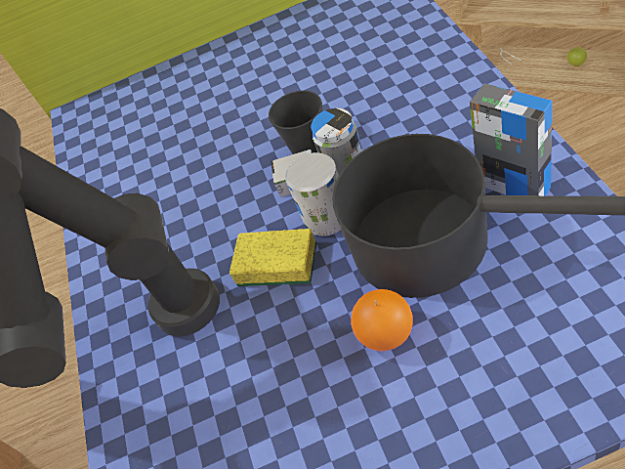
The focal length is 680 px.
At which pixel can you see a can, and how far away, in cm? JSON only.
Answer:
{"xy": [314, 191], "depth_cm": 93.7}

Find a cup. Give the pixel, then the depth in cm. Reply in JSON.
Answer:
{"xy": [295, 115], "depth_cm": 114.4}

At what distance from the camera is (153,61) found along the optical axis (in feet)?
4.649

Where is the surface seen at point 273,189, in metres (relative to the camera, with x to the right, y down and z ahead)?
(-0.063, -0.074, 1.108)

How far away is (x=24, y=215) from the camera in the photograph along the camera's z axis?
74.4 centimetres

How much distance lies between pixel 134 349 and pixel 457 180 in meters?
0.525

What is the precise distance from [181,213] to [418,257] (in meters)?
0.462

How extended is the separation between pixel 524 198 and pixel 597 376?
224 millimetres

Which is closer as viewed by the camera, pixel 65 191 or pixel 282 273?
pixel 65 191

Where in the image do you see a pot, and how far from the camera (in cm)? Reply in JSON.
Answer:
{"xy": [426, 208], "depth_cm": 99.4}

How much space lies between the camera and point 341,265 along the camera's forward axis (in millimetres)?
976

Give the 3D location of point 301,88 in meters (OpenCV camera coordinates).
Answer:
(-0.021, -0.270, 1.251)

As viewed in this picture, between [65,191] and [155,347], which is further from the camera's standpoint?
[155,347]

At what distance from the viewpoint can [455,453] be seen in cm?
76.9

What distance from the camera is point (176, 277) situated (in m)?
0.913

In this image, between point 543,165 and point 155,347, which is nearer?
point 543,165

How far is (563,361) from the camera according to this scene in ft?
2.630

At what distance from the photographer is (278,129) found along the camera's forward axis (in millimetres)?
1079

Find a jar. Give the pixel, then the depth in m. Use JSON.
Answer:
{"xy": [336, 136], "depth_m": 0.995}

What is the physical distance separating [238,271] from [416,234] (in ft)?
0.858

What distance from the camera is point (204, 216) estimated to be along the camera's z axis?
43.71 inches
